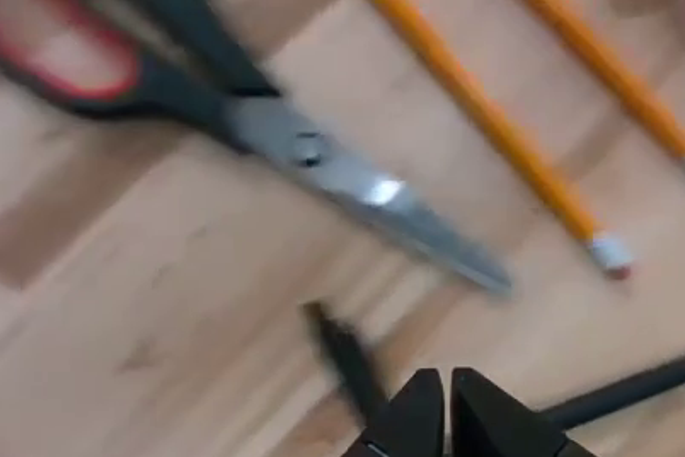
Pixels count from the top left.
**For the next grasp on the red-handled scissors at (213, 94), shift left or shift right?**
left

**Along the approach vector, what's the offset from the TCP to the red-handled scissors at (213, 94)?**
The red-handled scissors at (213, 94) is 7.4 cm ahead.

